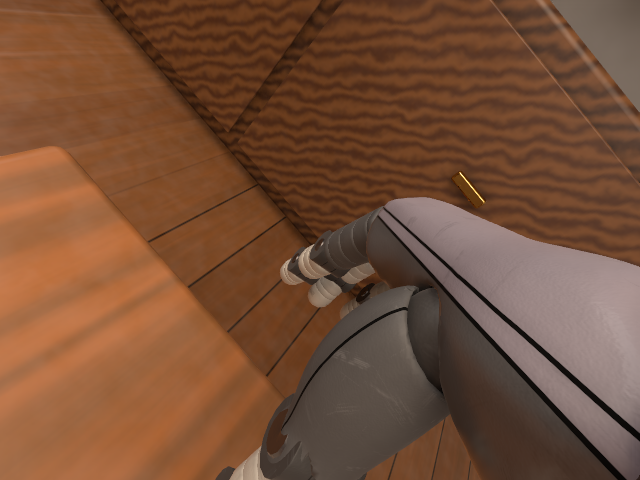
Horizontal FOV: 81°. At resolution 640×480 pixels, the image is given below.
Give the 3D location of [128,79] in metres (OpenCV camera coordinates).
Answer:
(-0.562, -0.471, 1.101)

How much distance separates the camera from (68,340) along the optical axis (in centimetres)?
29.1

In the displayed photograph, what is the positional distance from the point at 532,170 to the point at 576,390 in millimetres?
929

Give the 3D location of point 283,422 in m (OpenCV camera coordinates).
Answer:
(-0.009, 0.046, 0.094)

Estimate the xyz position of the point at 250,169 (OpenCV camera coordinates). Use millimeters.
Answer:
(-223, -226, 1203)

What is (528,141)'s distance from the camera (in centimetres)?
82.2

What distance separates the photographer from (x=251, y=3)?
3.162 ft

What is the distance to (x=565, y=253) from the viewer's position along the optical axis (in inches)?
2.52

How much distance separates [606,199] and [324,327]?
2.456 ft

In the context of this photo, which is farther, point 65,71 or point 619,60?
point 619,60

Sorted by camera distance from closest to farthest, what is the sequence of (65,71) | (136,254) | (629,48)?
(136,254)
(65,71)
(629,48)

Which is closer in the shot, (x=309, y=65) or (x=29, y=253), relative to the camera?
(x=29, y=253)

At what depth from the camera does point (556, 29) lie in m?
0.733

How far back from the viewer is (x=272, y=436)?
0.095 meters

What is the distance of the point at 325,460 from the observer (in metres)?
0.083

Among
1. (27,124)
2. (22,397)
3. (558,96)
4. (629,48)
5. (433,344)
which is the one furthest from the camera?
(629,48)

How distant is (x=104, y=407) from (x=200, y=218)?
0.762m

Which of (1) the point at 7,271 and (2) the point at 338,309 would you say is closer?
(1) the point at 7,271

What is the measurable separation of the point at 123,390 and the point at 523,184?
0.877 m

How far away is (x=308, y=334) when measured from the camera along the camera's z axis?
1.039m

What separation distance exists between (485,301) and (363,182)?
39.08 inches

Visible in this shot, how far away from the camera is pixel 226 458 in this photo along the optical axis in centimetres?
32.0

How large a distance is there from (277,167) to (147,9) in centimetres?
59.8
